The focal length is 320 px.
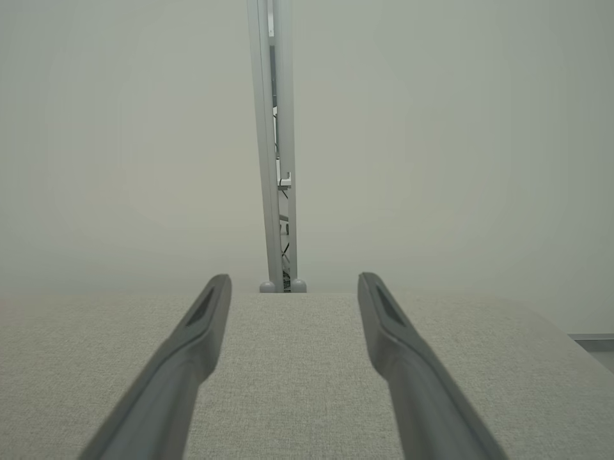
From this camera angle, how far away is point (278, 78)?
0.634 metres

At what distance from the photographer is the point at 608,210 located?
27.67 inches

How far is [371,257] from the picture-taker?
74.9 cm

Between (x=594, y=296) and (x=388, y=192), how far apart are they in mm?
586

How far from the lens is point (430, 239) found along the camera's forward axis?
73.2cm

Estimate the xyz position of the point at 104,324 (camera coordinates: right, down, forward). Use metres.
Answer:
(-0.258, 0.120, 0.376)

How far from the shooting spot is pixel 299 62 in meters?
0.625

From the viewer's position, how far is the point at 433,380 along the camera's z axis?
0.216ft

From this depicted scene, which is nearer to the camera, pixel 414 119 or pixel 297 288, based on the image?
pixel 414 119

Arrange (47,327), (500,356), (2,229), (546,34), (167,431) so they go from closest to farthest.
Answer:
(167,431) < (500,356) < (47,327) < (546,34) < (2,229)

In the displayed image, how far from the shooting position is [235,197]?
69.6cm

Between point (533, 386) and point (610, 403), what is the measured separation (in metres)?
0.066

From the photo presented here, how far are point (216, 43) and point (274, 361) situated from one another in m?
0.584

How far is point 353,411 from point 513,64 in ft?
2.252

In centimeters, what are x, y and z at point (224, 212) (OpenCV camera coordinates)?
(-18.6, -3.9, 70.6)

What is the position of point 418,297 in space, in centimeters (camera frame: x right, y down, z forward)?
(16.4, 10.0, 46.4)

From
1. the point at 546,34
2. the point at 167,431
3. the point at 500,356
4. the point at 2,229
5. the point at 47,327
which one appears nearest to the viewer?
the point at 167,431

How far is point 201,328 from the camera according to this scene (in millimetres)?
78

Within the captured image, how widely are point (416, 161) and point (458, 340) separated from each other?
1.391 ft

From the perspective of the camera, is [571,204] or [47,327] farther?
[571,204]

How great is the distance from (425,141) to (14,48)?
83.6 centimetres

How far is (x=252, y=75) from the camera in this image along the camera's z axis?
2.048 feet

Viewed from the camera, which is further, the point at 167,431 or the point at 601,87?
the point at 601,87
